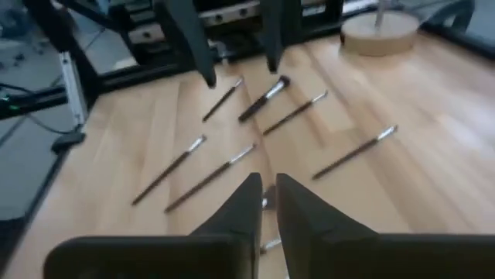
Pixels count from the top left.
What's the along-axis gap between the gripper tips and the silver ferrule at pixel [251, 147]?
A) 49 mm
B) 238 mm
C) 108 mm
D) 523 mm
B)
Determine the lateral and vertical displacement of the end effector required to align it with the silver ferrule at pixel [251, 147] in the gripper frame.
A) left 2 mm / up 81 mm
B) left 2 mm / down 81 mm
B)
